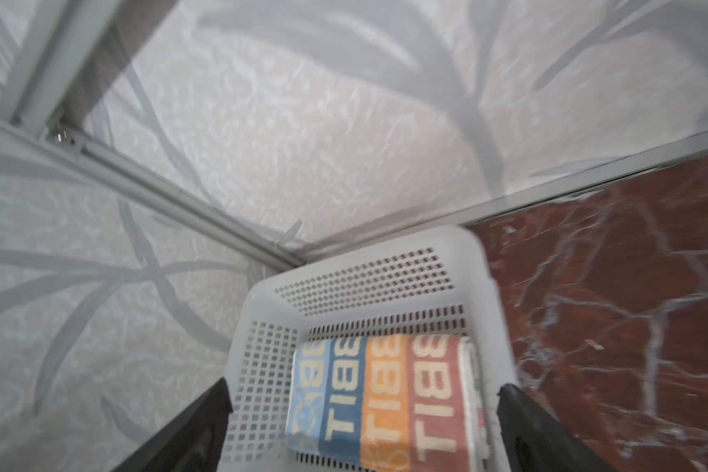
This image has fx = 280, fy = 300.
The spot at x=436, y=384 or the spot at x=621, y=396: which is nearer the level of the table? the spot at x=621, y=396
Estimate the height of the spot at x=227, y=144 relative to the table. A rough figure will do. around 25 cm
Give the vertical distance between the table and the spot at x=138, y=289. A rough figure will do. around 23 cm
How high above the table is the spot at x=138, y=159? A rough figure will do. around 30 cm
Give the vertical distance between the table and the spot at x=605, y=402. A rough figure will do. around 0 cm
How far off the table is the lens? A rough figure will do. around 35 cm
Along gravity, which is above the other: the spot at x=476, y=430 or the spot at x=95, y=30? the spot at x=95, y=30
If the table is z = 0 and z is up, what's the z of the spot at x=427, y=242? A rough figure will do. around 10 cm
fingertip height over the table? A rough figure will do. around 26 cm
